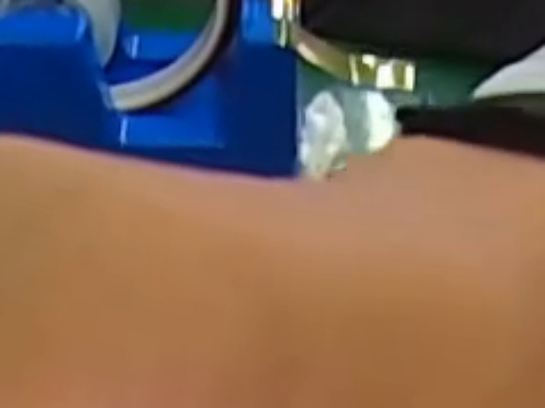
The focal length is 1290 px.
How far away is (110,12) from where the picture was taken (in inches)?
14.48

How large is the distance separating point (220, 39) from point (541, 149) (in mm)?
170

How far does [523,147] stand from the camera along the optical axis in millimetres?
218

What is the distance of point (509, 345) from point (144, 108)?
230 mm

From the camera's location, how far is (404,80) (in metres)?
0.375

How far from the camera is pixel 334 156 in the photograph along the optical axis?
1.394 ft

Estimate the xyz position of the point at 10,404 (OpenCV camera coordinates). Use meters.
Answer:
(-0.024, 0.019, 0.118)

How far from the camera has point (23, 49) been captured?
1.160 feet

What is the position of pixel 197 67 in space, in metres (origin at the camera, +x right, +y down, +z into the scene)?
(-0.022, -0.040, 0.378)

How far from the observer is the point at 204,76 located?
14.99 inches

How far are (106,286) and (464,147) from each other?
0.368 ft

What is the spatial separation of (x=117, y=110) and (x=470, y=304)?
0.235 m

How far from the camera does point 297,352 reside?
0.458 ft

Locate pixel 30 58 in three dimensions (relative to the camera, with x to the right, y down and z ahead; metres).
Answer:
(-0.068, -0.041, 0.358)

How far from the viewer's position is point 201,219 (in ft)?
0.426

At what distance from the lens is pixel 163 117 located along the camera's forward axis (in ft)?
1.256
